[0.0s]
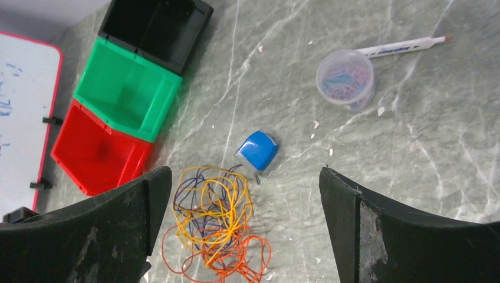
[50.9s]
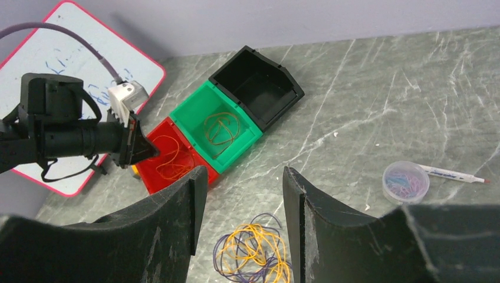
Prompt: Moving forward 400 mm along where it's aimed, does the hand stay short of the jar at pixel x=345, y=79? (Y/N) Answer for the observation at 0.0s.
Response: N.

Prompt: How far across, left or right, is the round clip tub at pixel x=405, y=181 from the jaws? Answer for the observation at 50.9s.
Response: 225 mm right.

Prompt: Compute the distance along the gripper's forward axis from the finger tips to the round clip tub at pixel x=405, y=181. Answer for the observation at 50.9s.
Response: Roughly 112 mm.

